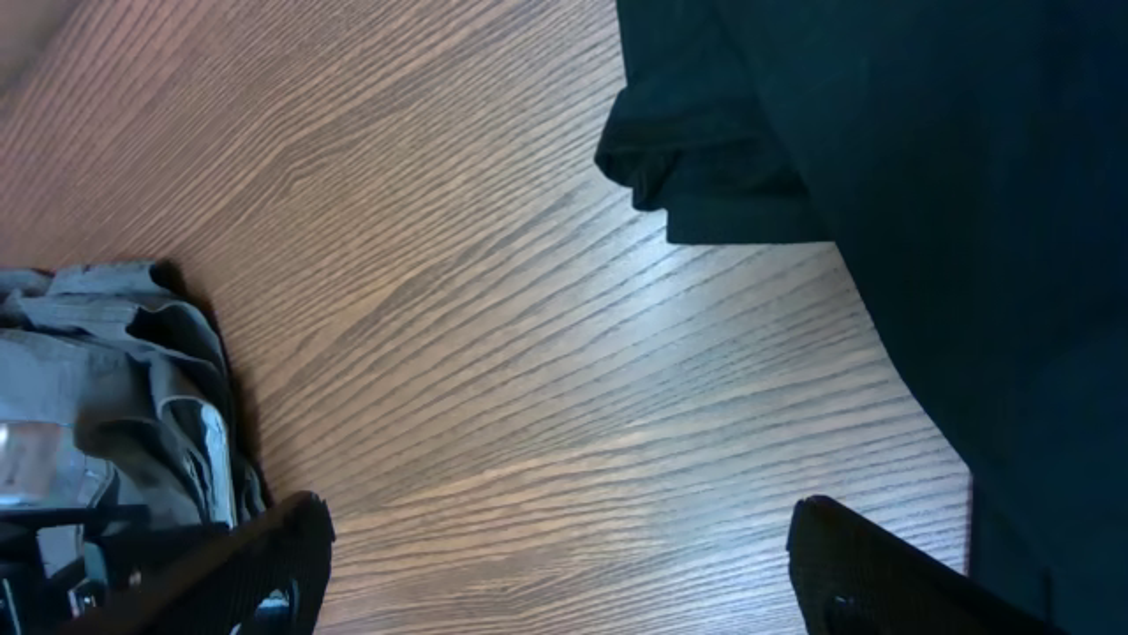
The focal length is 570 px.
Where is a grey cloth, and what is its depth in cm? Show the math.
Position in the image: (111, 350)
Endpoints: (119, 262), (134, 495)
Size in the image = sqrt((134 - 119)^2 + (495 - 262)^2) = 233 px
Actual size: about 15.7 cm
Distance from the camera = focal length * actual size / size in the image = 570 * 15.7 / 233 = 38.4 cm
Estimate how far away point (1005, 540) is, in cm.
23.9
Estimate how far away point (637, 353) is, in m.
0.28
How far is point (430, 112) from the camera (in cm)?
29.4
